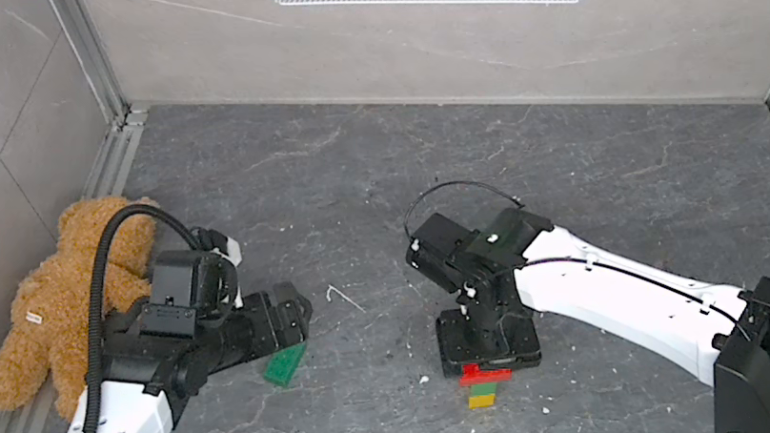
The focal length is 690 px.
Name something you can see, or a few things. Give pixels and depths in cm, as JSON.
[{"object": "long green lego brick", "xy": [280, 365], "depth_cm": 91.2}]
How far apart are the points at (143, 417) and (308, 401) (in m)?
0.40
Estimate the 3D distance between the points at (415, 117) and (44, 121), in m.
0.58
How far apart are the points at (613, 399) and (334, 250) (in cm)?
43.9
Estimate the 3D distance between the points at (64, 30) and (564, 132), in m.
0.84
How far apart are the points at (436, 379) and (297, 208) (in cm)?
35.4
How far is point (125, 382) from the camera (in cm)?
54.9
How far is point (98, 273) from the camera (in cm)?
60.4
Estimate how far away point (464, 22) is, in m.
1.14
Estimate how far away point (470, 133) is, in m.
1.20
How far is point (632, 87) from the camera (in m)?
1.25
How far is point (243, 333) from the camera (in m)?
0.72
